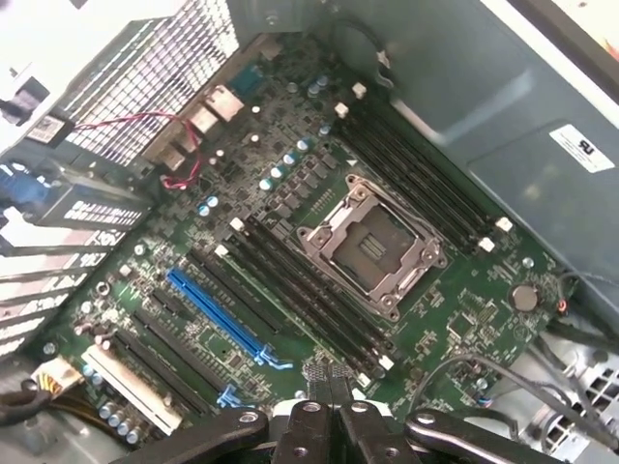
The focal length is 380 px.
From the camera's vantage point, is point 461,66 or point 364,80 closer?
point 461,66

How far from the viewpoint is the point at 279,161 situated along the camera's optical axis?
29.5cm

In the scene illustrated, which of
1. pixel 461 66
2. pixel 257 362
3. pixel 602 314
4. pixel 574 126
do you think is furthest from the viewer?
pixel 602 314

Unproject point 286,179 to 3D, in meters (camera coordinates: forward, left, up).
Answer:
(0.294, 0.017, 0.044)

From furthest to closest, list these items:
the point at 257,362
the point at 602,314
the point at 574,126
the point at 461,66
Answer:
the point at 602,314 > the point at 257,362 > the point at 461,66 > the point at 574,126

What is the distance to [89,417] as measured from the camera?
0.280 meters

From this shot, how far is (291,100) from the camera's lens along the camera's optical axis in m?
0.296

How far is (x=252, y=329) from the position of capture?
0.955 ft

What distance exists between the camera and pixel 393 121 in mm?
298

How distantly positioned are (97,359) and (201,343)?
0.242 ft

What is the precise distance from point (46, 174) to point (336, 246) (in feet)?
0.602

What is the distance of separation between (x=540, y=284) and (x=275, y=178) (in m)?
0.224

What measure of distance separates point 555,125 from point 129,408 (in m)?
0.336

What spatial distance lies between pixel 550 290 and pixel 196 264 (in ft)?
0.904

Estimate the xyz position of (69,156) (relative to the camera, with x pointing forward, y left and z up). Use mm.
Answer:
(196, 124, 42)

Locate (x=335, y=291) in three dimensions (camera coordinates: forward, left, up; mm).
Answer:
(288, -20, -41)

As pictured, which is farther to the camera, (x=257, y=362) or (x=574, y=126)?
(x=257, y=362)

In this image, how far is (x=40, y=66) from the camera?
0.464 feet

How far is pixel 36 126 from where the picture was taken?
5.62 inches

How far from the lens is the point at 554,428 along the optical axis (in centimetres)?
29.9

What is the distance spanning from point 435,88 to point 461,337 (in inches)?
7.33

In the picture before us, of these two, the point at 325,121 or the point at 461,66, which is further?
the point at 325,121

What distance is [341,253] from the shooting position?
29.2 cm
